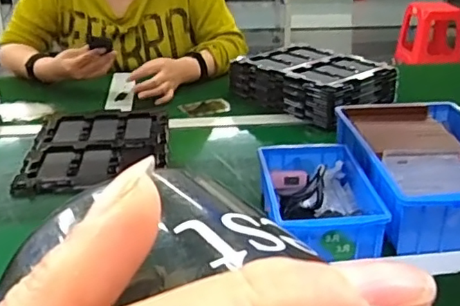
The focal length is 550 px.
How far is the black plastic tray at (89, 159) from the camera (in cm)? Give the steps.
Edges: (14, 177), (167, 162)
Physical span ≈ 25.5 cm
Span in the image = sqrt((167 - 14)^2 + (177 - 162)^2) = 154 px
Depth = focal length * physical span / span in the image = 550 * 25.5 / 154 = 91.1 cm
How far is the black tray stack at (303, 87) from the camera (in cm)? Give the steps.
Edges: (229, 71), (393, 101)
Physical span ≈ 35.8 cm
Span in the image = sqrt((393 - 229)^2 + (101 - 71)^2) = 167 px
Depth = focal length * physical span / span in the image = 550 * 35.8 / 167 = 117.9 cm
